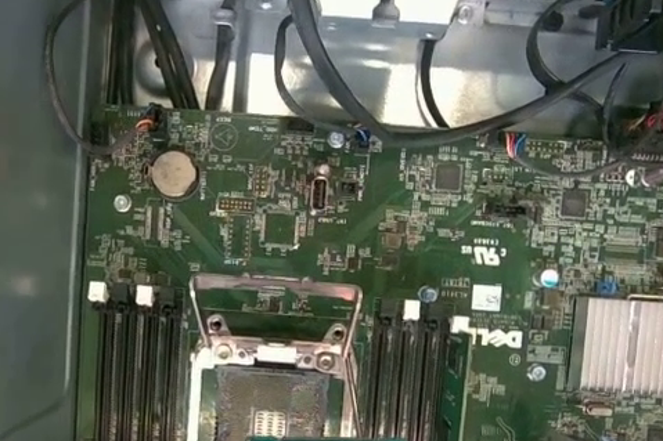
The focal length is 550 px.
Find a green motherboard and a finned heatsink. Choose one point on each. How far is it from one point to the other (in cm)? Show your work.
Green motherboard: at (449, 228), depth: about 25.1 cm
Finned heatsink: at (626, 339), depth: about 24.3 cm
Gap in the image plane: about 9.2 cm
Depth gap = 25.1 - 24.3 = 0.8 cm
Total distance = sqrt(gap in the image plane^2 + depth gap^2) = sqrt(9.2^2 + 0.8^2) = 9.2 cm
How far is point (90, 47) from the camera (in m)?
0.245
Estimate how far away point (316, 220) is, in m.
0.251
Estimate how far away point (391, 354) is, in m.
0.251
